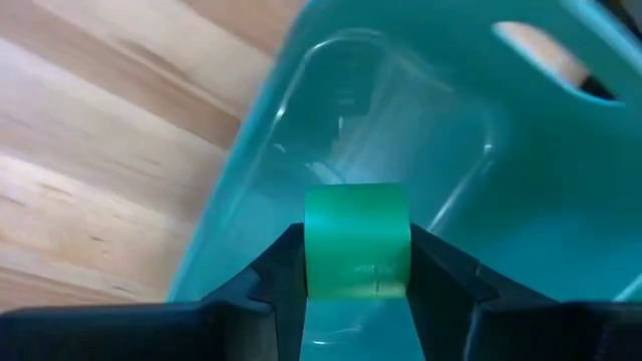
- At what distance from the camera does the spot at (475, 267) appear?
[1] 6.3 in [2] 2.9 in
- [2] 2.9 in
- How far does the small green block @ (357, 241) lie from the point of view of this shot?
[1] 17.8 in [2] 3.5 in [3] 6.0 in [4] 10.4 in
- [2] 3.5 in
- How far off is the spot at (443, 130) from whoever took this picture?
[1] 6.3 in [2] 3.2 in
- [1] 6.3 in
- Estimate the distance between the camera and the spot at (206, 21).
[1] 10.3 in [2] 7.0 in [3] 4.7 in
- [3] 4.7 in
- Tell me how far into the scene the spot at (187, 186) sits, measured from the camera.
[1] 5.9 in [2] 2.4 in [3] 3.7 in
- [1] 5.9 in
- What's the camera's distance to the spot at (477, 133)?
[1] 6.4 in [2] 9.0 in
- [1] 6.4 in
